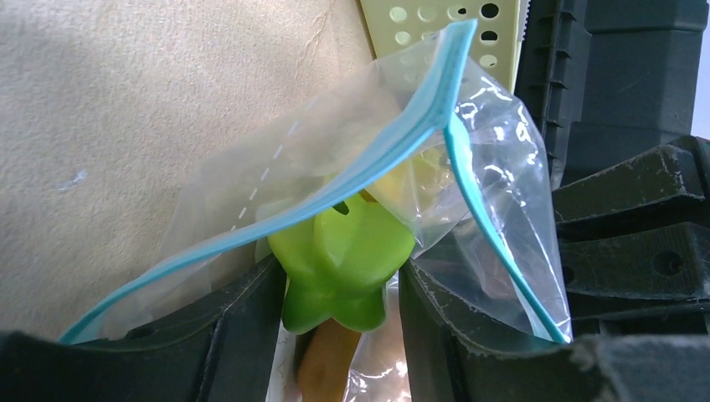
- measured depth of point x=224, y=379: 7.5 cm
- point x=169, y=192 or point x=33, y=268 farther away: point x=169, y=192
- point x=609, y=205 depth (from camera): 13.1 cm
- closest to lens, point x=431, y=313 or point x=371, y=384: point x=431, y=313
